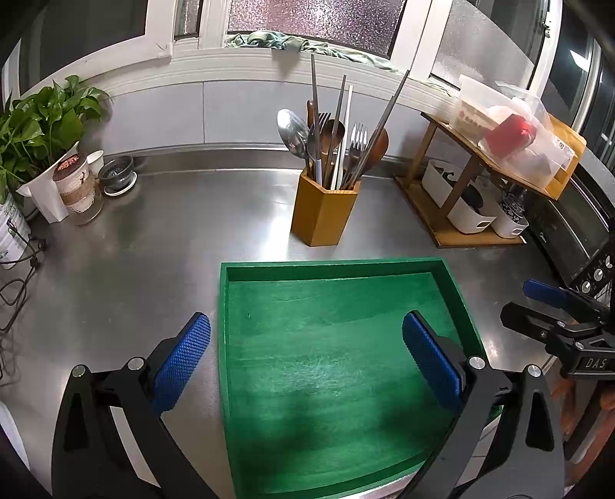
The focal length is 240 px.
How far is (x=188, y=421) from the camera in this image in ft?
0.558

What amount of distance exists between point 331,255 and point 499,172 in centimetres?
32.3

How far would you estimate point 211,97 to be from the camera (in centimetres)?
34.8

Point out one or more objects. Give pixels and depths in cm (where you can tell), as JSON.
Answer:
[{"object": "wooden shelf", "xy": [464, 182], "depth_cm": 33.7}, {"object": "wooden holder", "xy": [325, 215], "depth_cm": 31.1}, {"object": "potted plant", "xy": [35, 127]}, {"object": "oven", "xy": [577, 238]}, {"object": "empty green tray", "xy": [331, 269], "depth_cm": 29.3}, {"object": "cup", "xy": [77, 184]}]

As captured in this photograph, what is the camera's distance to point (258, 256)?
1.074ft

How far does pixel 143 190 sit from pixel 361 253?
0.424 m

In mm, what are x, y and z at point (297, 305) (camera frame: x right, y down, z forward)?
(-12, 69, 277)

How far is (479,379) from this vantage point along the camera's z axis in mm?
52

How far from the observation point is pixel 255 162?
45.9cm

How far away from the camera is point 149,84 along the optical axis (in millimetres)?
285

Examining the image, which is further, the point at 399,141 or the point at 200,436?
the point at 399,141

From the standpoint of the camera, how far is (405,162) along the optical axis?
52.9cm

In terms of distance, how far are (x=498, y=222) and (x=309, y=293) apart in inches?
22.13

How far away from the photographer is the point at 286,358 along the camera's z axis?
0.232m

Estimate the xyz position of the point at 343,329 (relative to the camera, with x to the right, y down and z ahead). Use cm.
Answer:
(4.2, 9.6, 26.5)

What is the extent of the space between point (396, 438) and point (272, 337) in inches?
7.32

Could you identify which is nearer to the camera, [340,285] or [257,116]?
[340,285]

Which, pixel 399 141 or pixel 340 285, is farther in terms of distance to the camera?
pixel 399 141
